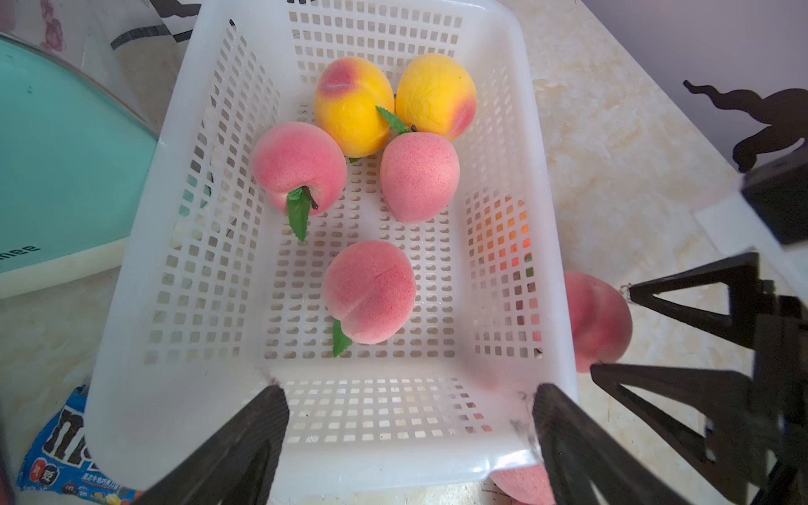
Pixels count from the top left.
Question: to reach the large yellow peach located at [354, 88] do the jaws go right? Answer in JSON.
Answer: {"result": false}

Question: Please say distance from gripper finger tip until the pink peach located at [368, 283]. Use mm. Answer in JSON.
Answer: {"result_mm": 104}

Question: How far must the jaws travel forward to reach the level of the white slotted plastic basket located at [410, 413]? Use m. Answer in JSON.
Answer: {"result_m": 0.05}

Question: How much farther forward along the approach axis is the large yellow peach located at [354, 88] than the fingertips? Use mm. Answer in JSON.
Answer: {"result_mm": 208}

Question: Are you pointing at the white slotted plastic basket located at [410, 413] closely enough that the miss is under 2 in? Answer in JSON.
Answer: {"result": false}

